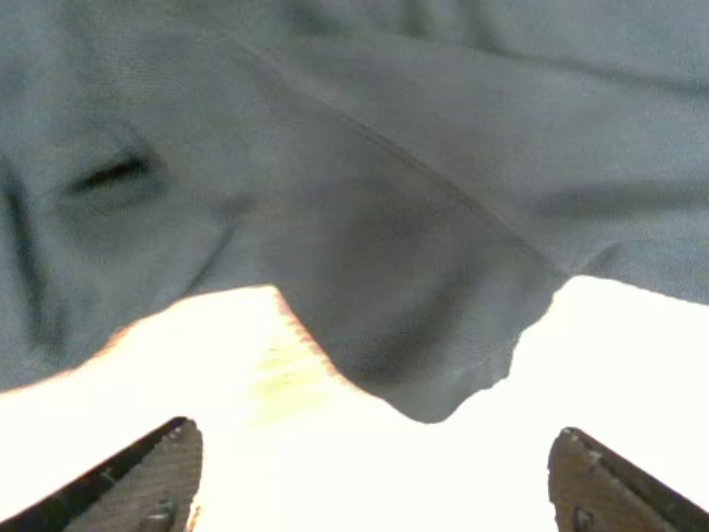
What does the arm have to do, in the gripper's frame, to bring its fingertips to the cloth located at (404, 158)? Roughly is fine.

Right by 1 centimetre, then up by 3 centimetres, then forward by 12 centimetres

